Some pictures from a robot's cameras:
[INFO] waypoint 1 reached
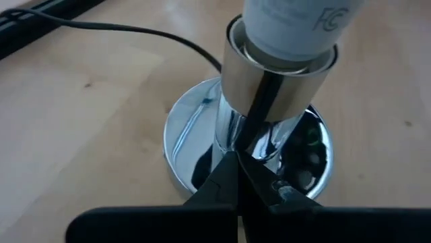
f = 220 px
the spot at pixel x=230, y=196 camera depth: 6.4 cm
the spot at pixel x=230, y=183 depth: 7.1 cm
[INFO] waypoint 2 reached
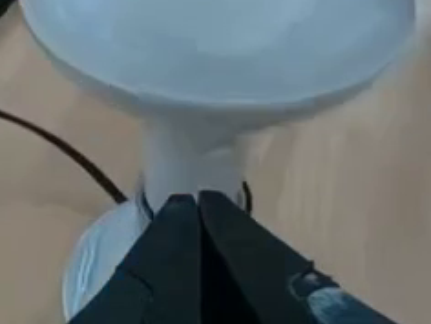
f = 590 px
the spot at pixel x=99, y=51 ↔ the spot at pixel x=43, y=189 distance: 19.0 cm
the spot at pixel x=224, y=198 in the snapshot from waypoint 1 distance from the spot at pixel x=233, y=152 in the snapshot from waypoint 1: 4.2 cm
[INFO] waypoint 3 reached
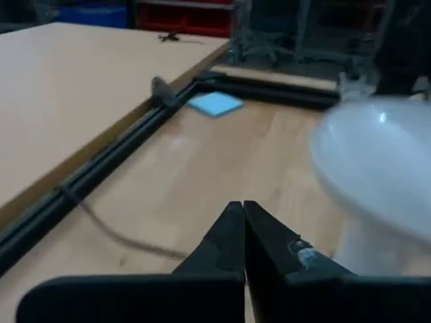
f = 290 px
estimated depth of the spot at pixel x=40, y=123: 44.7 cm
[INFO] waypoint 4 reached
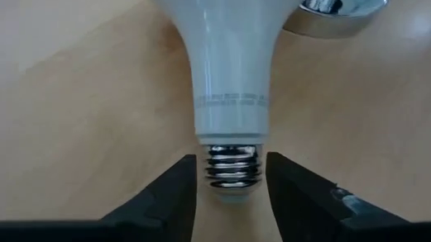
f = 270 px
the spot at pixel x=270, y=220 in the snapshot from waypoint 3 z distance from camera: 8.7 cm
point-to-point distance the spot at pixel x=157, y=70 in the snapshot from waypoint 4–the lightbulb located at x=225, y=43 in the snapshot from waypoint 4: 5.3 cm
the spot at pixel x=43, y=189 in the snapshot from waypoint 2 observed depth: 28.5 cm
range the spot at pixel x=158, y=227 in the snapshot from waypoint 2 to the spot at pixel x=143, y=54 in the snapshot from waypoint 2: 3.7 cm
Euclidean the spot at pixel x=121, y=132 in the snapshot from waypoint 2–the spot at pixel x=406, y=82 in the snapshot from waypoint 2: 17.5 cm
